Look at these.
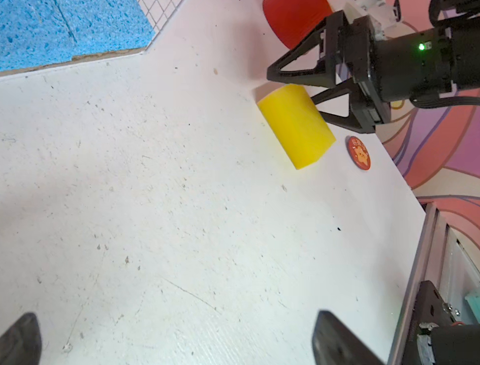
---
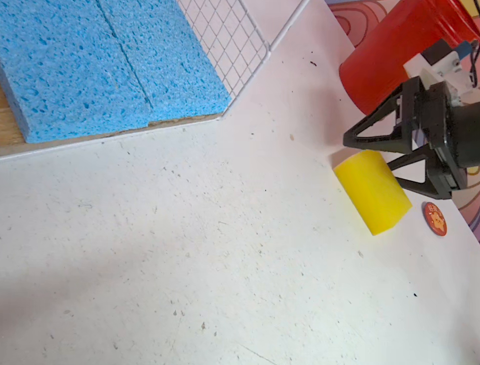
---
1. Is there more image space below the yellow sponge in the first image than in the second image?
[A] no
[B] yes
B
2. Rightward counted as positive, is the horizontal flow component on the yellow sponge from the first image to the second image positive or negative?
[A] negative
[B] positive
B
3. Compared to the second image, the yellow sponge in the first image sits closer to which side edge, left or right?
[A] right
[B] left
B
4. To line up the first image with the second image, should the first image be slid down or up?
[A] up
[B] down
B
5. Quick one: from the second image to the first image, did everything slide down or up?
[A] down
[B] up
B
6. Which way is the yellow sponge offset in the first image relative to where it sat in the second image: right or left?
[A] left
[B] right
A
